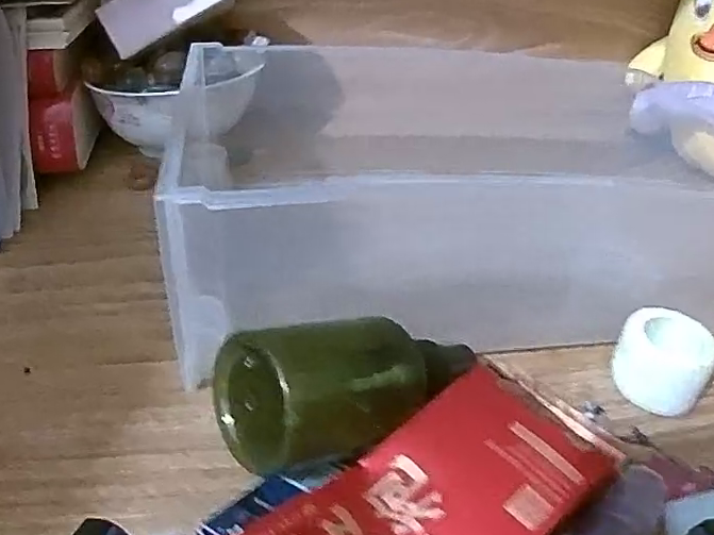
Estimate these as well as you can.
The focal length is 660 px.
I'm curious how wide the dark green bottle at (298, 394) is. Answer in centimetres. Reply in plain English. The physical width of the dark green bottle at (298, 394) comes out to 3.9 centimetres.
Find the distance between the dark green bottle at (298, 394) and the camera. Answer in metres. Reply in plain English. The range from the camera to the dark green bottle at (298, 394) is 0.172 metres.
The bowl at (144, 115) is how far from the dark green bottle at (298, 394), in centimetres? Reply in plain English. The distance from the dark green bottle at (298, 394) to the bowl at (144, 115) is 22.0 centimetres.
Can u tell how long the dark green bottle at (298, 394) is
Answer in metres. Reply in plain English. From one end to the other, the dark green bottle at (298, 394) is roughly 0.076 metres.
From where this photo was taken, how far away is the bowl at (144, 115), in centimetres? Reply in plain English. From the lens, the bowl at (144, 115) is about 31.0 centimetres away.
